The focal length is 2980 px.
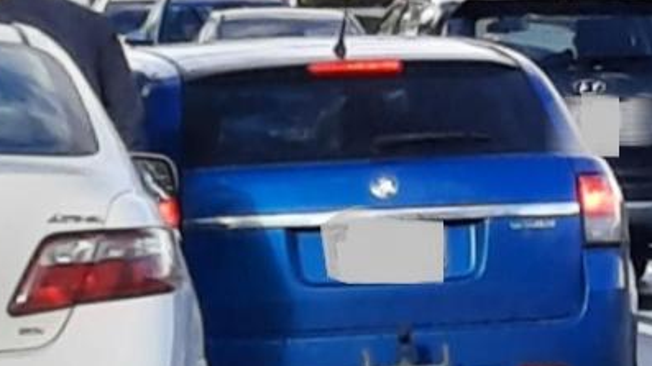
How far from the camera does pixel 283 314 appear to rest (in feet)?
29.1

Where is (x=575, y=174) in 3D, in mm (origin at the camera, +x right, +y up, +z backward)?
(772, 25, -9205)

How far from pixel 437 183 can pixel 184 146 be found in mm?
828

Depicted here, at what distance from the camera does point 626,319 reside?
9.25 metres

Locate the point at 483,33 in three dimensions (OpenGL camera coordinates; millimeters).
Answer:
(810, 768, -15297)

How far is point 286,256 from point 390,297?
342 millimetres

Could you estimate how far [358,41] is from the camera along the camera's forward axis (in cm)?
1004

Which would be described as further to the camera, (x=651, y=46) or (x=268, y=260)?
(x=651, y=46)

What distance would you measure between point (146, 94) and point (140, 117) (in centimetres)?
17

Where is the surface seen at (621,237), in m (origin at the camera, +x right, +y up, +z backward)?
(0.92, -0.17, -9.24)

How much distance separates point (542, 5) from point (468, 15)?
1.29 feet

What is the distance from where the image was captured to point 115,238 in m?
6.58

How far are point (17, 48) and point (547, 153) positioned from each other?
7.21ft

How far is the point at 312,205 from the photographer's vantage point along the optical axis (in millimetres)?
8917

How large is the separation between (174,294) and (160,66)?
328 centimetres

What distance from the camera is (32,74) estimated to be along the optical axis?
7.56 metres

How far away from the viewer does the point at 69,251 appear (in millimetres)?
6508

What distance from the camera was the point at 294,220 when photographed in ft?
29.2

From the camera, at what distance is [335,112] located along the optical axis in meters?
9.37

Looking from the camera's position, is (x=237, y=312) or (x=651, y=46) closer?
(x=237, y=312)

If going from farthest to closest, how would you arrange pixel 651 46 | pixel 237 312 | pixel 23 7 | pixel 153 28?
pixel 153 28, pixel 651 46, pixel 23 7, pixel 237 312

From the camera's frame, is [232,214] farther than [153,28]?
No

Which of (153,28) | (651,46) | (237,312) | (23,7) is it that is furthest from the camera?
(153,28)
